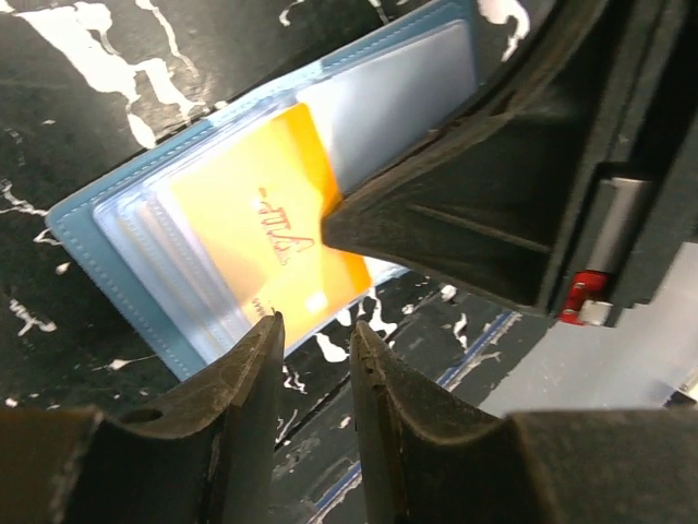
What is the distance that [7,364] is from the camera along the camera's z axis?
14.3 cm

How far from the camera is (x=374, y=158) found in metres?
0.182

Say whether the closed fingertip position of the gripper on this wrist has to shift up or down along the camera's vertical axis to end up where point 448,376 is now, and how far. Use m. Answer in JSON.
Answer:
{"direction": "down", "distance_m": 0.052}

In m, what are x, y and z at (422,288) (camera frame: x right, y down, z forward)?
(0.038, 0.014, 0.250)

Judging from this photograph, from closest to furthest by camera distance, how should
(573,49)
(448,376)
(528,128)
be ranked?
(573,49), (528,128), (448,376)

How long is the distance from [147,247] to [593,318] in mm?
138

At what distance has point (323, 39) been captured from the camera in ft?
0.536

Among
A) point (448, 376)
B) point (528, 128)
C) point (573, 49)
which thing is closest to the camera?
point (573, 49)

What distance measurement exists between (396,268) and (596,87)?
11.7 cm

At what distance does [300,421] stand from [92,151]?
0.537 ft

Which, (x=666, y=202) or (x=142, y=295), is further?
(x=142, y=295)

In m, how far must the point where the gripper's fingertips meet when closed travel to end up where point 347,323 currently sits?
0.080

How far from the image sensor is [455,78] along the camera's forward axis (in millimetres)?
189

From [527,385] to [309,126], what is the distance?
29.7cm

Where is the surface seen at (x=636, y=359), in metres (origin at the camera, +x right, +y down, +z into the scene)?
(0.298, 0.102, 0.504)

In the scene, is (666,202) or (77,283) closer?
(666,202)

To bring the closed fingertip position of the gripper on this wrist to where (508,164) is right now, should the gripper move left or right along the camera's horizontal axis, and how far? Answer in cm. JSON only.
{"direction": "right", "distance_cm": 5.8}

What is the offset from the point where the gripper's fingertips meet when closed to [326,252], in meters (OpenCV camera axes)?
(0.002, -0.023, 0.039)

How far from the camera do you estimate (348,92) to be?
16.5cm

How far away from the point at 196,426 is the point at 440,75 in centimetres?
16.3

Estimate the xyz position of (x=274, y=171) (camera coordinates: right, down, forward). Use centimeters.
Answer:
(-2.6, -3.1, 16.0)

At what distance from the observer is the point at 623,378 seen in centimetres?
50.5

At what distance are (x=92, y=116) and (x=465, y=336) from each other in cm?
23.4

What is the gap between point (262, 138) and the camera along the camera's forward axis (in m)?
0.153

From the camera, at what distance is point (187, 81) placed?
142 mm

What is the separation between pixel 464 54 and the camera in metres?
0.187

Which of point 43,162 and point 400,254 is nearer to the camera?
point 43,162
